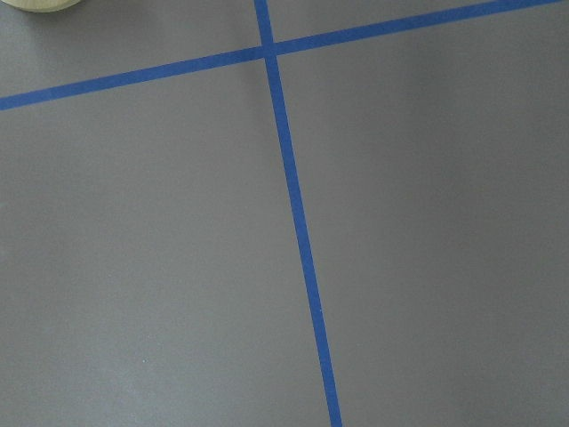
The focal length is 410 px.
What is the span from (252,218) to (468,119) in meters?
0.20

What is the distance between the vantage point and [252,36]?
13.31 inches

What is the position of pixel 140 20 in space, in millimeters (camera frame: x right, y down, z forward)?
(-118, -161, 338)

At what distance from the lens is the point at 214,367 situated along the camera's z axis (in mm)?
374

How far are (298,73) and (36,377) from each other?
360 mm

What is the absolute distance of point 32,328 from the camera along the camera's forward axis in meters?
0.37

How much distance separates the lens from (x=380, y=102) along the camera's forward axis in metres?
0.34

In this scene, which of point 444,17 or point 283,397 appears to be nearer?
point 444,17

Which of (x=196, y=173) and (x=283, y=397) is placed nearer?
(x=196, y=173)

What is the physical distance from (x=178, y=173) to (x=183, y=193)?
17mm

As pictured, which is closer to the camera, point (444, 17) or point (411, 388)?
point (444, 17)

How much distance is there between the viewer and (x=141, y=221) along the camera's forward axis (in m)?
0.36

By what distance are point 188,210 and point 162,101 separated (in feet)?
0.31

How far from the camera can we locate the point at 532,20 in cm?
33.2

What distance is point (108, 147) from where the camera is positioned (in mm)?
351

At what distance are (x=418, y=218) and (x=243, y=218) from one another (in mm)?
150

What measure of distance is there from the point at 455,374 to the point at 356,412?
3.73 inches

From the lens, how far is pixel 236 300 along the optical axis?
0.37 m

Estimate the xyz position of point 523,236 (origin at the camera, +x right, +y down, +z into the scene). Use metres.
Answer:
(0.204, 0.017, 0.353)

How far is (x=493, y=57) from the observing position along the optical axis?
33.6cm

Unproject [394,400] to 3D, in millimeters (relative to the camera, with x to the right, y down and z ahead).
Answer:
(99, 167, 374)
